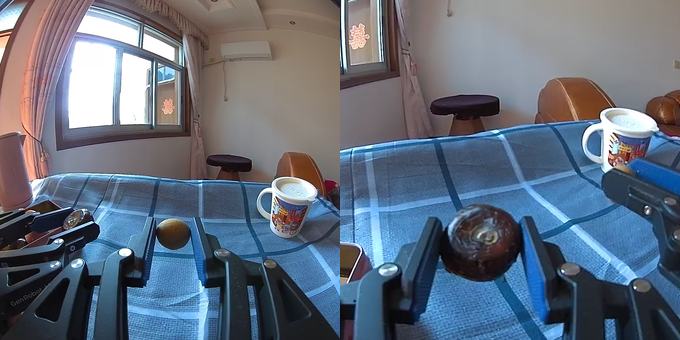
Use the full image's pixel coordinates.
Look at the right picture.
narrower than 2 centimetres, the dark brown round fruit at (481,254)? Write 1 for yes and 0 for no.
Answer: 0
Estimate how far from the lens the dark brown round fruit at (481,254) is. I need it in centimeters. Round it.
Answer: About 10 centimetres.
